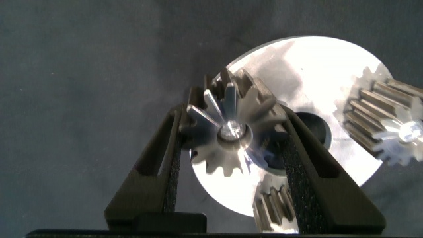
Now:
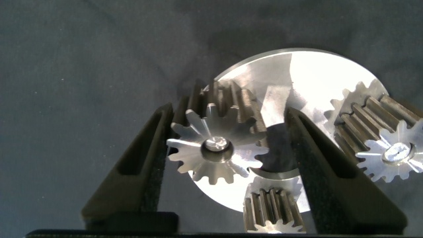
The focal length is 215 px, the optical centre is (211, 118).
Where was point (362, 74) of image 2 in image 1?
[367, 58]
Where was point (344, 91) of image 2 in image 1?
[352, 77]
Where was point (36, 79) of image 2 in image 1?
[22, 74]
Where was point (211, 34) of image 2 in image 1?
[215, 20]
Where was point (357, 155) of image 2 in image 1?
[374, 136]
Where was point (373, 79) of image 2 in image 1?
[379, 63]
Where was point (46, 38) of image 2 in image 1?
[36, 26]
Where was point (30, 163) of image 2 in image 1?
[10, 174]
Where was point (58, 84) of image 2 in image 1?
[48, 79]
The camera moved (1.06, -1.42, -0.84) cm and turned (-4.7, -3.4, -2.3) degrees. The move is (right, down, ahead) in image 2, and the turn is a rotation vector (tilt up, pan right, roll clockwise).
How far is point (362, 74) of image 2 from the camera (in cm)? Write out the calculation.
Same point in image 1: (367, 58)
Lens distortion: small
Without the rotation = (367, 58) rotated by (4.7, 3.4, 2.3) degrees = (395, 42)
Parallax in x = 395 - 362 = 33 px
Pixels from centre = 395 - 211 = 184 px
Depth = (focal length * move right - pixels from centre * move ahead) / parallax = (215 * 1.06 - 184 * (-0.84)) / 33 = (227.9 - (-154.56)) / 33 = 382.46 / 33 = 11.6 cm
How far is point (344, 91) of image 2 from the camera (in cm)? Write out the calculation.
Same point in image 1: (352, 77)
Lens distortion: small
Without the rotation = (352, 77) rotated by (4.7, 3.4, 2.3) degrees = (376, 63)
Parallax in x = 376 - 344 = 32 px
Pixels from centre = 376 - 211 = 165 px
Depth = (focal length * move right - pixels from centre * move ahead) / parallax = (215 * 1.06 - 165 * (-0.84)) / 32 = (227.9 - (-138.6)) / 32 = 366.5 / 32 = 11.5 cm
